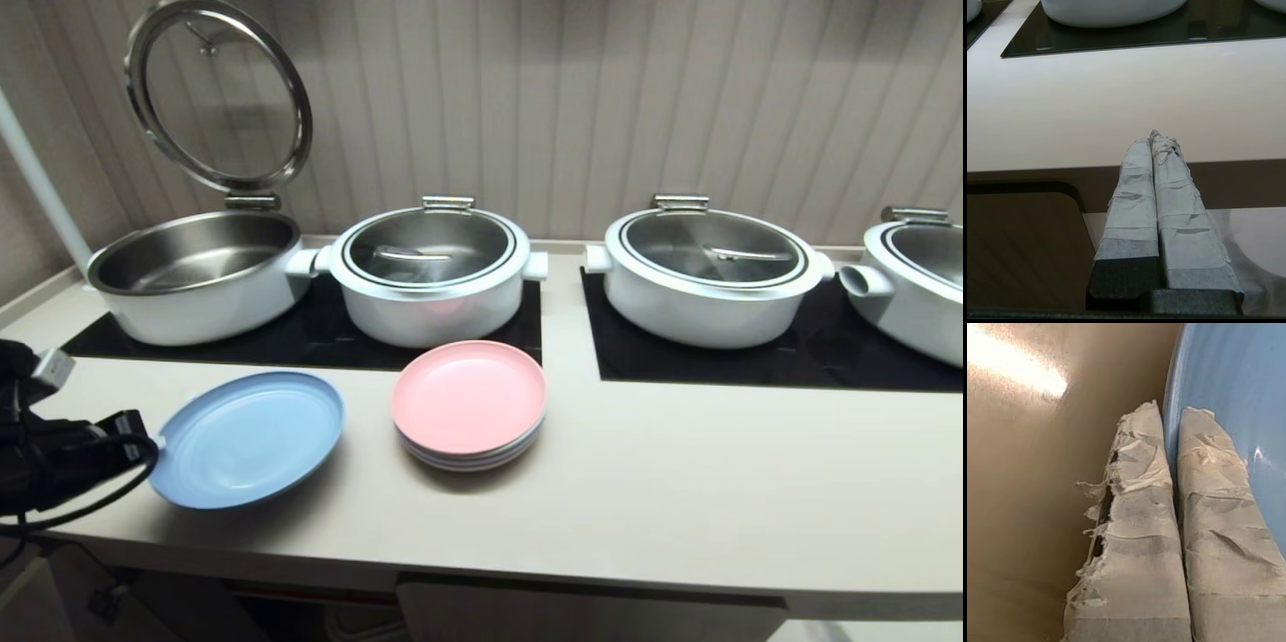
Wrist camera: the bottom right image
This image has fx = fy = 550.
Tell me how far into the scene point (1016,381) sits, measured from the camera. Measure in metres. around 0.179 metres
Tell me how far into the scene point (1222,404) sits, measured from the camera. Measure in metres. around 0.148 metres
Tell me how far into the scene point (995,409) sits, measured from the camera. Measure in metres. around 0.177 metres
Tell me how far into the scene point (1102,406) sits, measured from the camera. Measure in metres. around 0.189 metres
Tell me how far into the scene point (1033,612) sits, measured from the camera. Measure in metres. around 0.181 metres
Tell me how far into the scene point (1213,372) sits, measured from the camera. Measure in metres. around 0.144 metres
